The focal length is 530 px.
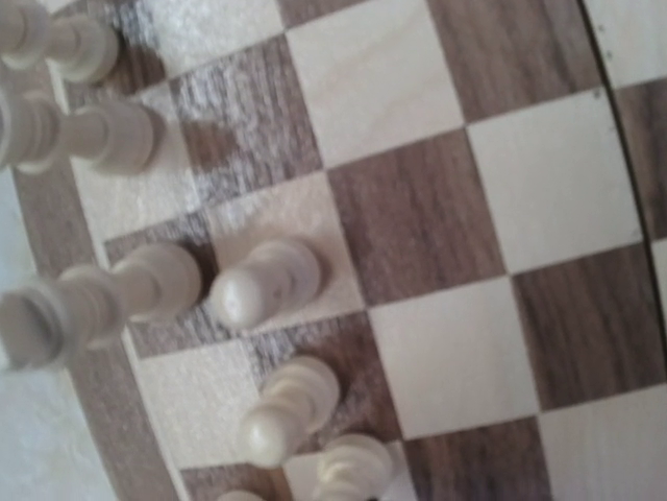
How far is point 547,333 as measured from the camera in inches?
4.02

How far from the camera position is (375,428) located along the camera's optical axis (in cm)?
11.4

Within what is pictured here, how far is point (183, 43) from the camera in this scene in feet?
0.373

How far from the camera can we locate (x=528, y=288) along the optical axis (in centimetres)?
10.2

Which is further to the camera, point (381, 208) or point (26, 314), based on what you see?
point (381, 208)

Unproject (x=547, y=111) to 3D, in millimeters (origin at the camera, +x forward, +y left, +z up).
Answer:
(97, -42, 27)

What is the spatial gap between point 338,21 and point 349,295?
0.188ft

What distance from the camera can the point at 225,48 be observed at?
111 mm

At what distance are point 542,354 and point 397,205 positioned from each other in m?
0.043

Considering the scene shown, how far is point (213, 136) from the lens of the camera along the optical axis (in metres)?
0.115

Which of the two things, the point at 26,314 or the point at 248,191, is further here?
the point at 248,191

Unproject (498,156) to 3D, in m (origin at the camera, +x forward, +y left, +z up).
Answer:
(0.100, -0.033, 0.018)

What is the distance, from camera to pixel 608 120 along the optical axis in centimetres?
9.4

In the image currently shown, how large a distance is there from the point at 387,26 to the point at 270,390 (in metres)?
0.078

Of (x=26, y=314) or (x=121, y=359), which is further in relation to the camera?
(x=121, y=359)

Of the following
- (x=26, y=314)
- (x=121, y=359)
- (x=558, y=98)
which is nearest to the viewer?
(x=26, y=314)

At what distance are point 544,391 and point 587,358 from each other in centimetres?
1.1

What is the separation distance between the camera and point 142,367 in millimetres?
128

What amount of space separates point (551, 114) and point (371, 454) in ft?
0.259

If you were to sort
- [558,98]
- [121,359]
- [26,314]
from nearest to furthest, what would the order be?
[26,314] < [558,98] < [121,359]

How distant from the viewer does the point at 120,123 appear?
0.108 m

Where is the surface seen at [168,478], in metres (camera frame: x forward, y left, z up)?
(0.131, 0.042, -0.060)
